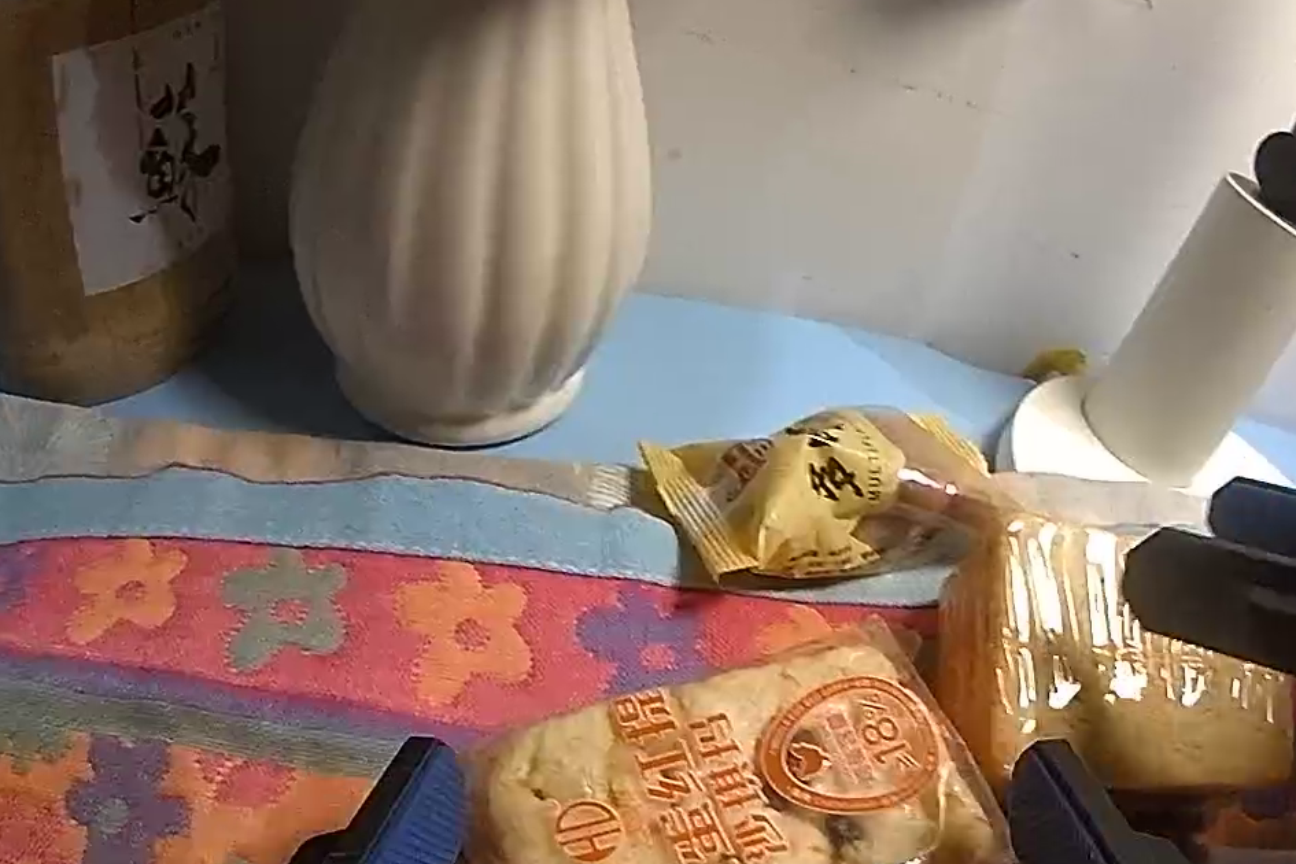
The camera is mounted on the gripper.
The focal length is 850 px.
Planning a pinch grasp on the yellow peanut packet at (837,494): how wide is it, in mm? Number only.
37
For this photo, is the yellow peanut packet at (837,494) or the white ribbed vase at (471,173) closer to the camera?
white ribbed vase
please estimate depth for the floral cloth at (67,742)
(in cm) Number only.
12.0
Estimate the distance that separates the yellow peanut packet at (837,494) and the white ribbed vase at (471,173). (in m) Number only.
0.105
